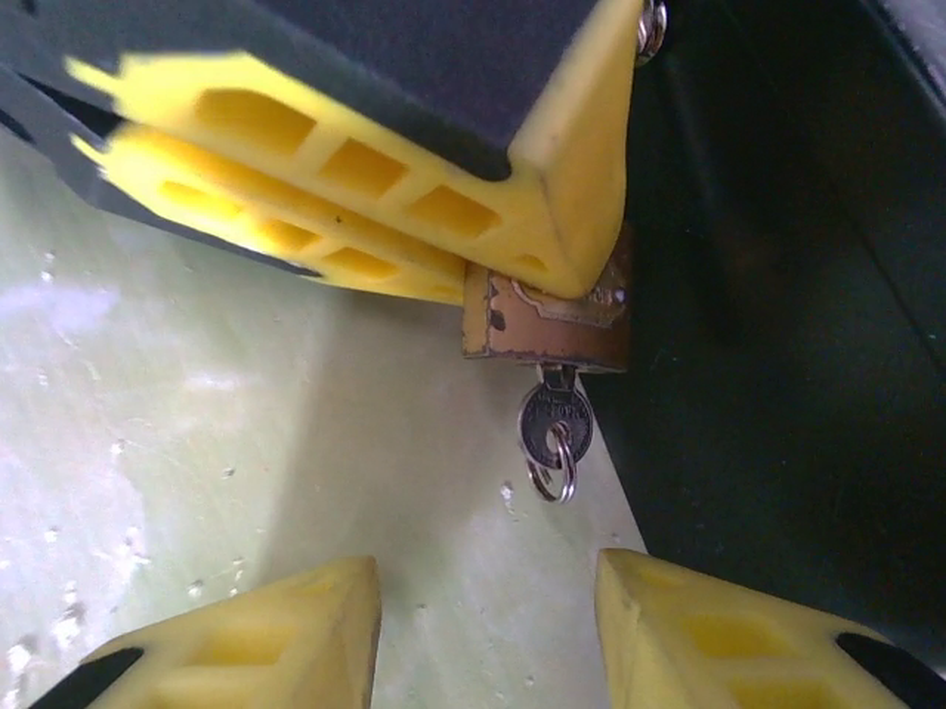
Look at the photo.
Forward distance along the gripper's pointing direction, fingertips to the small brass padlock at pixel (547, 325)?
Answer: Approximately 0.5 inches
Under 3 inches from my fingertips to the dark-grey key at pixel (556, 424)? (yes/no)
Answer: Yes
Is the robot's tool lined up with the small brass padlock at pixel (547, 325), allowing 0.8 inches of error? (yes/no)
Answer: No
